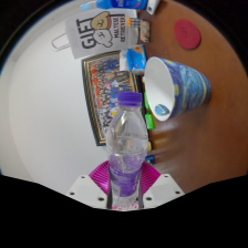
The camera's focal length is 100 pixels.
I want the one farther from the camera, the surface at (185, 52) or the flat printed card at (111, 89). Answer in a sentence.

Comparing the surface at (185, 52) with the flat printed card at (111, 89), the object at greater depth is the flat printed card at (111, 89).

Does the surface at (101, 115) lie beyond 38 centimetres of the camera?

Yes.

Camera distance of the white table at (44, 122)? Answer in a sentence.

The distance from the camera to the white table at (44, 122) is 61.1 centimetres.

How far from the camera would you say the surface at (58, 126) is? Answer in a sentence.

In this image, the depth of the surface at (58, 126) is roughly 62.9 centimetres.

